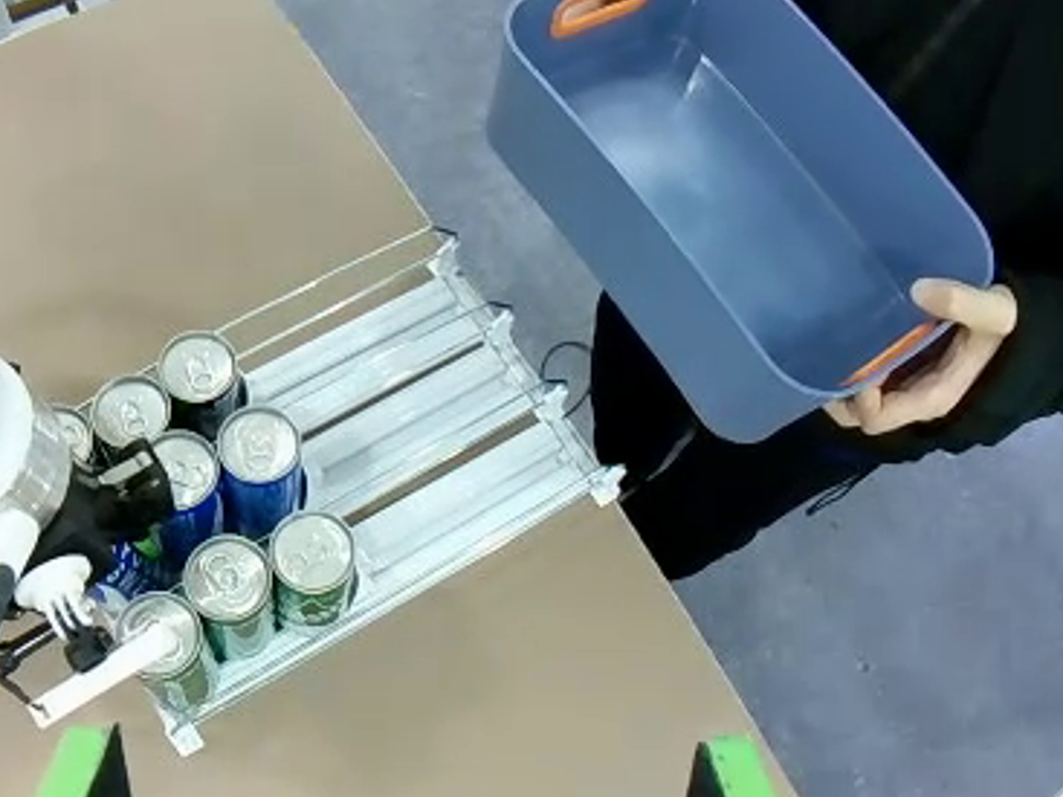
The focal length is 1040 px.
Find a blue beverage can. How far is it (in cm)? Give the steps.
Pixel: (259, 441)
Edges: (223, 476), (301, 467)
Apparent size = √((301 - 223)² + (476 - 467)²) = 79 px
Actual size ≈ 4.8 cm
Depth = focal length × actual size / apparent size = 1040 × 4.8 / 79 = 63.2 cm
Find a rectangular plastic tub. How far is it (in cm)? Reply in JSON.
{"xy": [742, 192], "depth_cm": 62.5}
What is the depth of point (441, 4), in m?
2.11
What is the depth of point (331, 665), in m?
0.73
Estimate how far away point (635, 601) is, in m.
0.76
